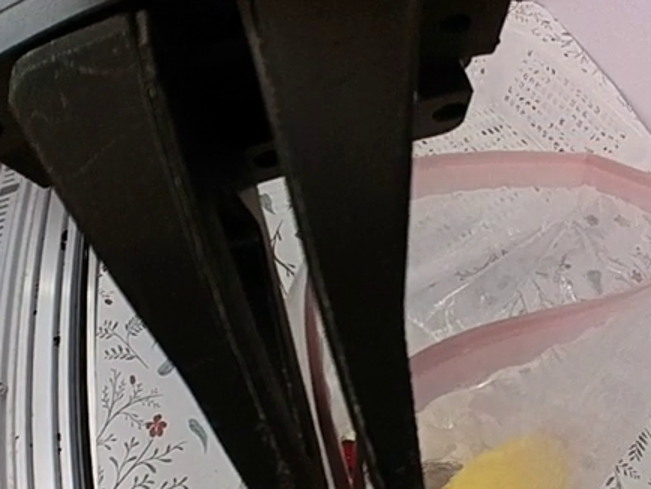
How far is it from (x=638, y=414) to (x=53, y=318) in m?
0.553

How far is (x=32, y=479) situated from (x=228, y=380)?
428 millimetres

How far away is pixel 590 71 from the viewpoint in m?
0.680

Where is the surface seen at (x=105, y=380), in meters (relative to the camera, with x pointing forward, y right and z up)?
(0.415, -0.197, -0.116)

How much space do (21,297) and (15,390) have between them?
10.2cm

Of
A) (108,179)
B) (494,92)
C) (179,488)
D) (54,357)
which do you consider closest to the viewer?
(108,179)

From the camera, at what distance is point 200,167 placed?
2.54 inches

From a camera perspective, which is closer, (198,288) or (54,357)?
(198,288)

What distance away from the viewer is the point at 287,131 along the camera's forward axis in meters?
0.055

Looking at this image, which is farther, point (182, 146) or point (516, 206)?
point (516, 206)

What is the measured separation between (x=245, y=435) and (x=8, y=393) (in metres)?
0.464

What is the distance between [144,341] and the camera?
437mm

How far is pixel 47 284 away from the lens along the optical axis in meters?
0.474

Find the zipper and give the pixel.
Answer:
(594,174)

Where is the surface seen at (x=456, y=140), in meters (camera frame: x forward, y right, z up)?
(0.579, 0.152, 0.124)

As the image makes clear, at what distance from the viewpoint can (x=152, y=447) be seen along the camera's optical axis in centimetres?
38.0

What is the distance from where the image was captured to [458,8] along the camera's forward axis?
0.084m

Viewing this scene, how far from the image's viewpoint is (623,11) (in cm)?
60.4
